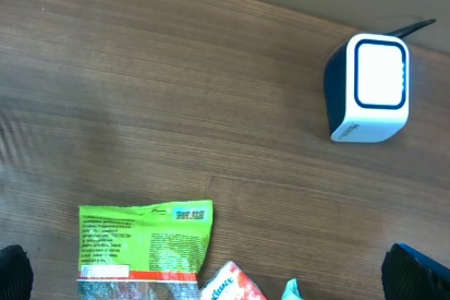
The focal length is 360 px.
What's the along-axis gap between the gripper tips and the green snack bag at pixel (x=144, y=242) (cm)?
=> Around 20.9 centimetres forward.
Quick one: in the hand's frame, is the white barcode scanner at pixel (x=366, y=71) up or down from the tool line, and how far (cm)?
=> Shift 4.3 centimetres down.
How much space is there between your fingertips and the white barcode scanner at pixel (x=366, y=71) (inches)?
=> 15.9 inches from the fingertips.
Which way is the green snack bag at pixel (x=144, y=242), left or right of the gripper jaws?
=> My answer: left.
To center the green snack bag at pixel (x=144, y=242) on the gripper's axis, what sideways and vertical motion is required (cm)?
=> Move the gripper 6.6 centimetres left and 18.3 centimetres down.
